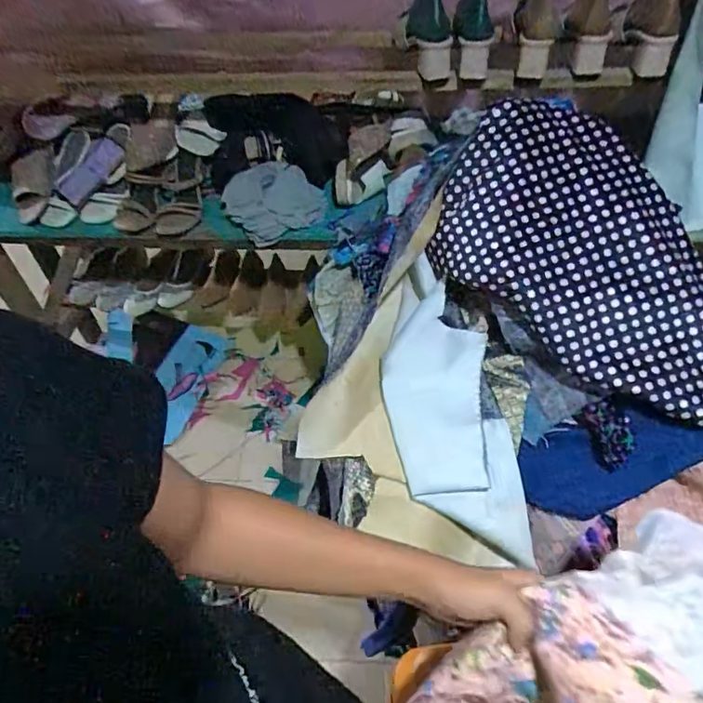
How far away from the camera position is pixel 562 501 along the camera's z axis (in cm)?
75.0

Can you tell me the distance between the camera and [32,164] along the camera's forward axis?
3.798ft

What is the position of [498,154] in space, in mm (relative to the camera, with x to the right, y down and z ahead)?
(209, -279, 769)

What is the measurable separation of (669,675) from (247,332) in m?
1.571

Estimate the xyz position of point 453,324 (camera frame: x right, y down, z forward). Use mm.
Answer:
(158, -42, 840)

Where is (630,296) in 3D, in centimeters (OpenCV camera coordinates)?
(37.0, -7.3, 71.7)

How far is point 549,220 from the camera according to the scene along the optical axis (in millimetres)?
740

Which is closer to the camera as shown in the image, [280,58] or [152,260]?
[280,58]

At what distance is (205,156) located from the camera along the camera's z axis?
48.65 inches

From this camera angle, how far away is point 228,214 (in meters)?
1.134

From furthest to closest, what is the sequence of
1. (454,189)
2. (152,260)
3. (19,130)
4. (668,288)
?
1. (152,260)
2. (19,130)
3. (454,189)
4. (668,288)

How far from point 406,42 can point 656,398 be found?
75.9cm

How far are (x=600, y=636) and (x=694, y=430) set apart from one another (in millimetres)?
467

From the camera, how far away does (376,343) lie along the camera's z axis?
0.872 metres

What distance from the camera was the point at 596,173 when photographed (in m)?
0.750

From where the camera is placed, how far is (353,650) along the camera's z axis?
3.971ft

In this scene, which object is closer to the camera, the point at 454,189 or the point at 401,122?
the point at 454,189

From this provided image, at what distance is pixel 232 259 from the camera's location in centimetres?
161.6

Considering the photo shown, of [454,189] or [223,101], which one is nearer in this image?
[454,189]

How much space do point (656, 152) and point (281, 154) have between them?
0.739m

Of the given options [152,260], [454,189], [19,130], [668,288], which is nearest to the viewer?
[668,288]

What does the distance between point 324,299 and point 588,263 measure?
513 millimetres

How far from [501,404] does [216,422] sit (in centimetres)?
100.4
